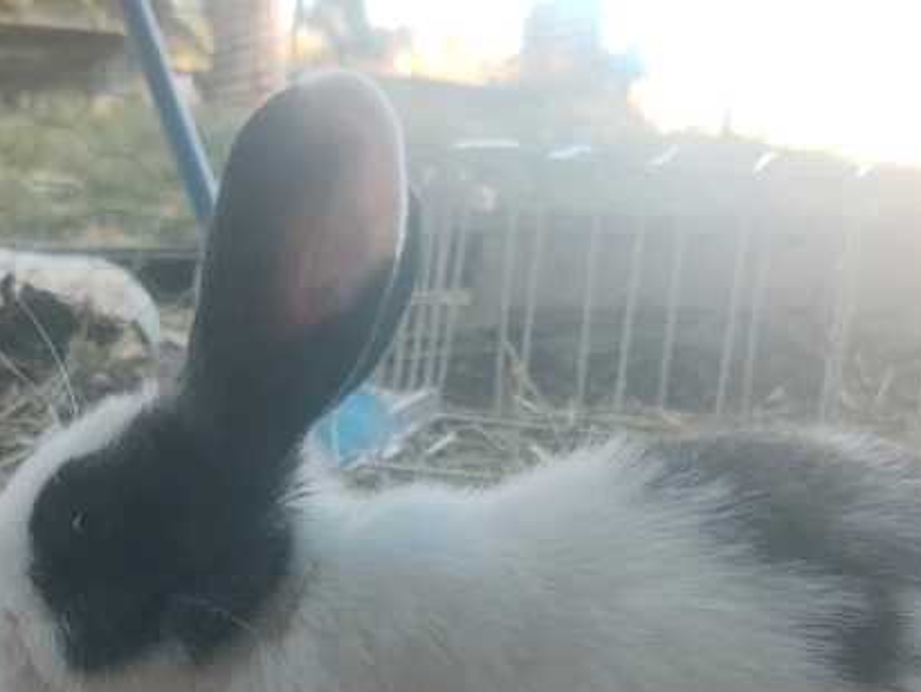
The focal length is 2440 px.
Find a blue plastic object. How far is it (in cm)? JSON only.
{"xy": [371, 423], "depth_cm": 136.1}
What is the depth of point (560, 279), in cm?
165.3
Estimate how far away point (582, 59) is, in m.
1.414
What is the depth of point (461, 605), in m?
0.772
